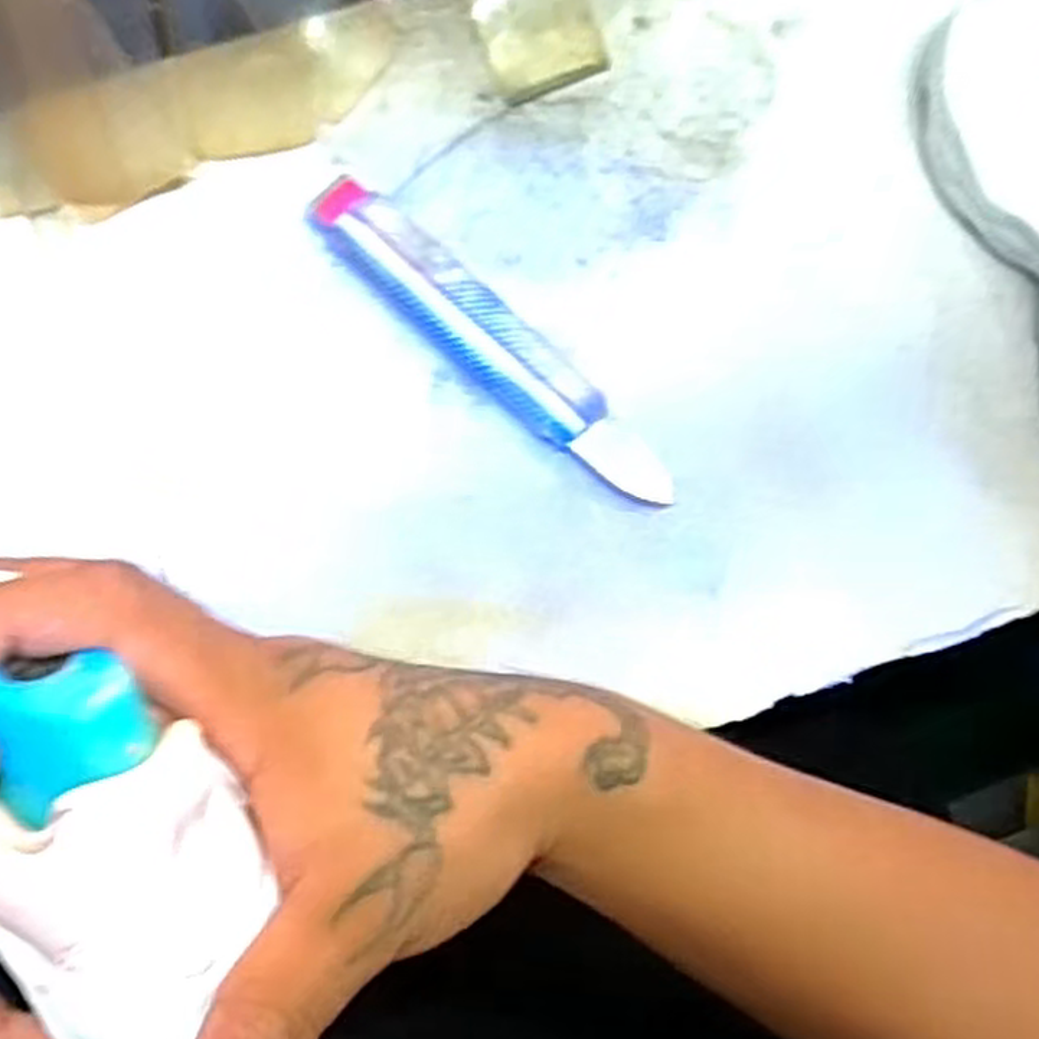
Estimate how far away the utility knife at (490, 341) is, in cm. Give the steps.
Opposite edges: (321, 192), (671, 505)
True span across the line of sight: about 17.2 cm
Apparent span = sqrt((671 - 321)^2 + (505 - 192)^2) = 470 px
Focal length: about 1060 px
Distance from the camera = focal length * true span / apparent span = 1060 * 17.2 / 470 = 38.8 cm
